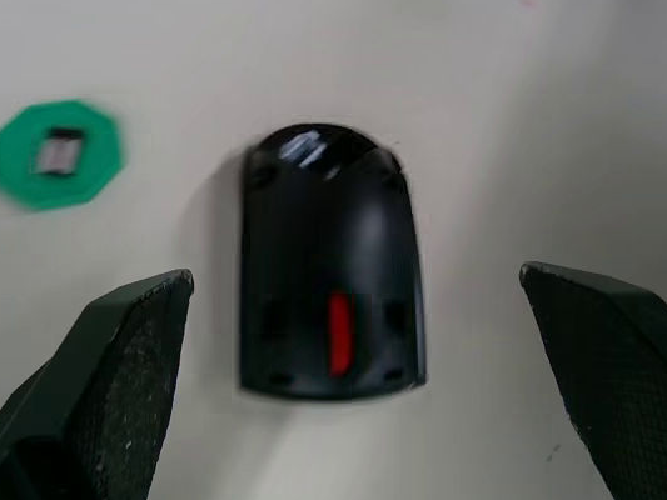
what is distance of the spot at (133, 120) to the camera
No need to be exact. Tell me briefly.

The scene depth at the spot at (133, 120) is 0.19 metres.

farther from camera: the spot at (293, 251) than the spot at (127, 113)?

No.

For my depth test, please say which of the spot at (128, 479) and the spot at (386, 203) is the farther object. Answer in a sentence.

Between the spot at (128, 479) and the spot at (386, 203), the object deeper in the scene is the spot at (386, 203).

